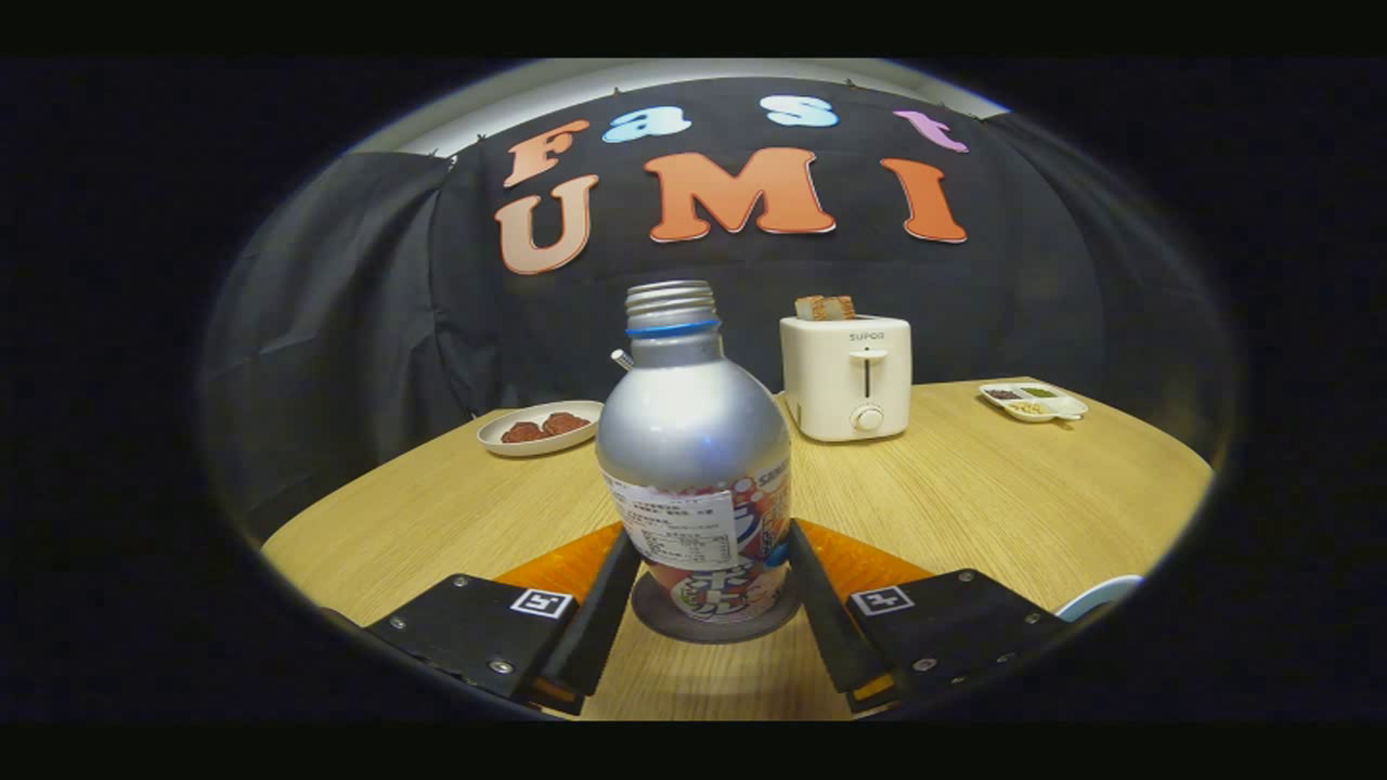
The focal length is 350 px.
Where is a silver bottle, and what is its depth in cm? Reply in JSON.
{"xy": [694, 444], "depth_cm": 9.9}
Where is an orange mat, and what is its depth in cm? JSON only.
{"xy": [872, 562], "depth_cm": 9.9}
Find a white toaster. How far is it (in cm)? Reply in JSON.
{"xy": [847, 374], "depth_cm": 33.5}
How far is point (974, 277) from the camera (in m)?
0.55
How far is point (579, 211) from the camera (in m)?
0.68
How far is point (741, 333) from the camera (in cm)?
71.4
